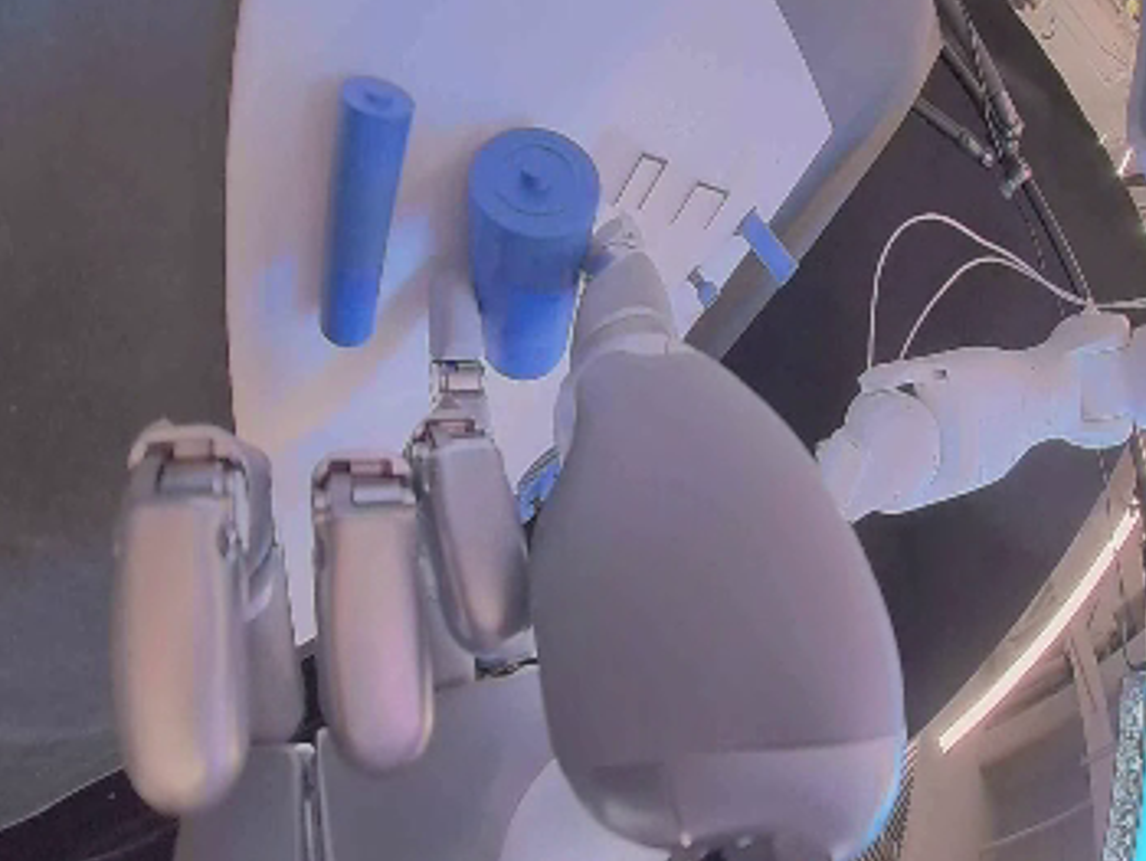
Operator: What distance is the slimmer peg from the camera at? (Unit: millimetres) A rough figure will do. Leave out the unit.
Robot: 77
Operator: Check the length of the slimmer peg. (Unit: millimetres) A rough figure will do. Leave out the unit.
Robot: 49
